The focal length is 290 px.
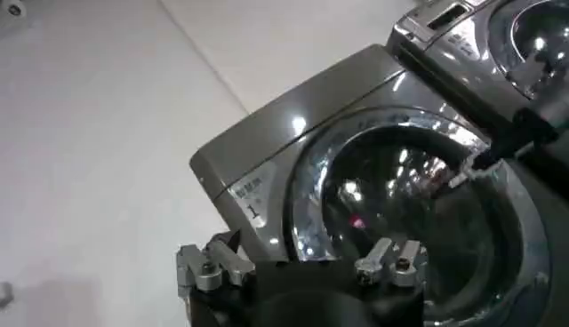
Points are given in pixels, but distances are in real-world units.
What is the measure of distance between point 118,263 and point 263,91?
1208 mm

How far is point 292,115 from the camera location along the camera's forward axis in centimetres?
77.2

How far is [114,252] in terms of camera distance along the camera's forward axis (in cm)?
140.1

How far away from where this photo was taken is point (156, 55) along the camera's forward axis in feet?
6.286

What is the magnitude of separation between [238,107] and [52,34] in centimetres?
143.8

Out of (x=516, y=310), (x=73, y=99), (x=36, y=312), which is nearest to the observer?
(x=516, y=310)

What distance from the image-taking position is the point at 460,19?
37.12 inches

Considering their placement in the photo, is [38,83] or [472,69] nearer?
[472,69]

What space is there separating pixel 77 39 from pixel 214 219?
1620mm

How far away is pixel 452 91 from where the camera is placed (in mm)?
877

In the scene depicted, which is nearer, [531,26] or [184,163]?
[531,26]

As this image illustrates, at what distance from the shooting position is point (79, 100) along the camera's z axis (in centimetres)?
176.7

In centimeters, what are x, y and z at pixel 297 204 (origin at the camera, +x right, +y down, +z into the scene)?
(2.7, 8.6, 67.1)

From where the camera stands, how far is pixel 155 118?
5.637 ft

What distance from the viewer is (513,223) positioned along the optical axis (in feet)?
2.151

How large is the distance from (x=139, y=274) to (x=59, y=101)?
3.931ft

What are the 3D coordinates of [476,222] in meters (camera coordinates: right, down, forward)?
(0.452, 0.131, 0.688)
